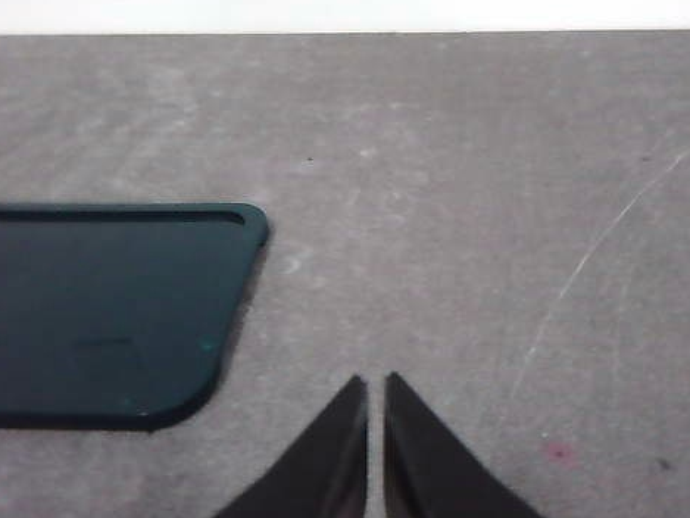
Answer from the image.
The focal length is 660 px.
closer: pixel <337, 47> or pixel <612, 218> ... Pixel <612, 218>.
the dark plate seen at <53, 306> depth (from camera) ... 333 millimeters.
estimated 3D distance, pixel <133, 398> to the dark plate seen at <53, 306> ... 84 millimeters.
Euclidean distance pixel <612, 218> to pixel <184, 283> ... 242 millimeters.
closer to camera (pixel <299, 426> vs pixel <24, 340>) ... Pixel <299, 426>.
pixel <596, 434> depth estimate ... 254 millimeters.
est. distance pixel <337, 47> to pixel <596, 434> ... 493 millimeters.
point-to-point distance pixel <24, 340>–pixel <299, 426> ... 139 millimeters.
